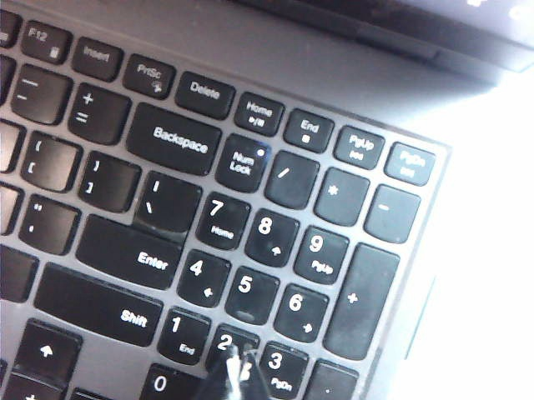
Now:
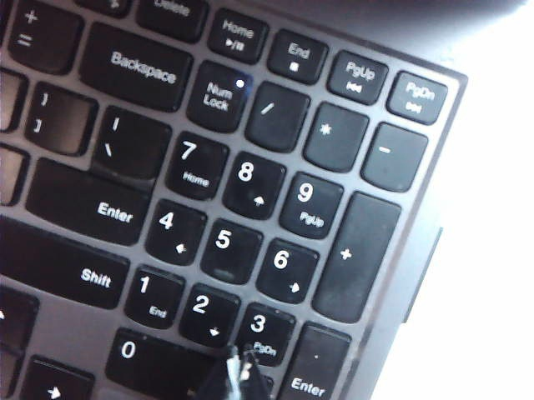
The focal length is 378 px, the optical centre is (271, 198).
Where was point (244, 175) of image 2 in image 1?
[264, 228]
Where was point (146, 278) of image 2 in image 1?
[177, 319]
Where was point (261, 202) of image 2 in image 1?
[278, 251]
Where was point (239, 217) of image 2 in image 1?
[258, 264]
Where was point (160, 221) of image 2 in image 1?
[191, 268]
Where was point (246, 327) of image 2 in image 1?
[264, 364]
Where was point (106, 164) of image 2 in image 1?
[146, 220]
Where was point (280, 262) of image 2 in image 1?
[295, 304]
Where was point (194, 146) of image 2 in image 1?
[221, 204]
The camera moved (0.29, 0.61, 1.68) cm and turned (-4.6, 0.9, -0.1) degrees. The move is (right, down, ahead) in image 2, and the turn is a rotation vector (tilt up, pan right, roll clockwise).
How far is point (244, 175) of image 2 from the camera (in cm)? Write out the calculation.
Match in image 1: (264, 228)
Lens distortion: small
With the camera's turn undone = (264, 228) rotated by (4.6, -0.9, 0.1) degrees = (258, 198)
Disparity in y = 198 - 175 = 23 px
Pixels from centre = 198 - 198 = 0 px
Depth = (focal length * move down - pixels from centre * move ahead) / disparity = (378 * 0.61 - 0 * 1.68) / 23 = (230.58 - 0) / 23 = 230.58 / 23 = 10.0 cm
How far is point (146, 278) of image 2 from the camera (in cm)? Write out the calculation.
Match in image 1: (177, 319)
Lens distortion: small
With the camera's turn undone = (177, 319) rotated by (4.6, -0.9, 0.1) degrees = (173, 287)
Disparity in x = 173 - 146 = 27 px
Pixels from centre = 173 - 271 = -98 px
Depth = (focal length * move right - pixels from centre * move ahead) / disparity = (378 * 0.29 - (-98) * 1.68) / 27 = (109.62 - (-164.64)) / 27 = 274.26 / 27 = 10.2 cm
